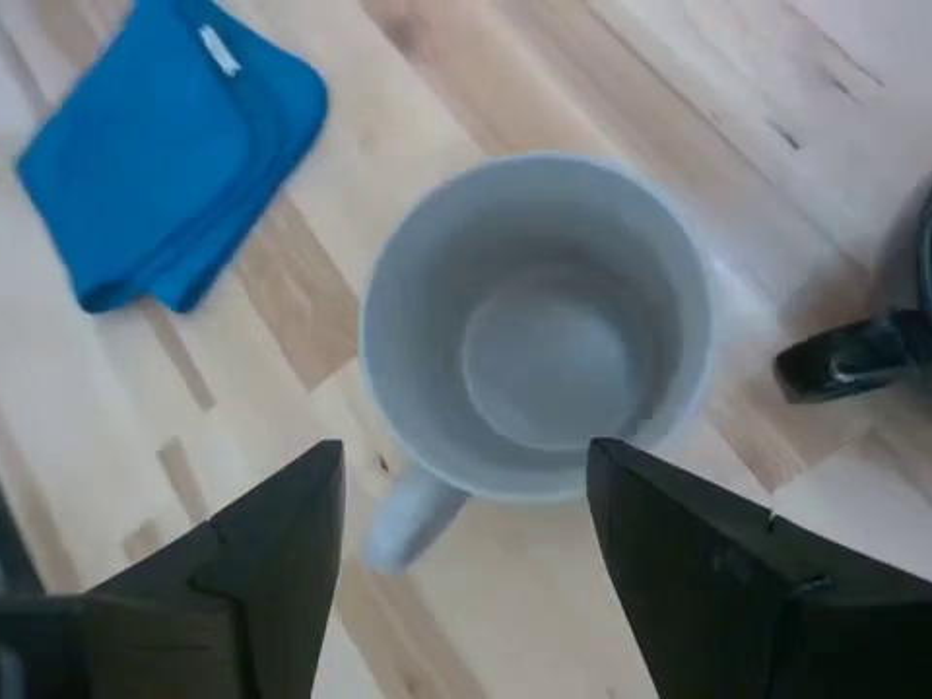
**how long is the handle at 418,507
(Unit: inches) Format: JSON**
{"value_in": 1.4}

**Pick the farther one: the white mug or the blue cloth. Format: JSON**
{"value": "blue cloth"}

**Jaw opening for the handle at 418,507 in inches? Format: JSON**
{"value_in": 0.8}

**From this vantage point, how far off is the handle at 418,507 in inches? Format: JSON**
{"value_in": 7.4}

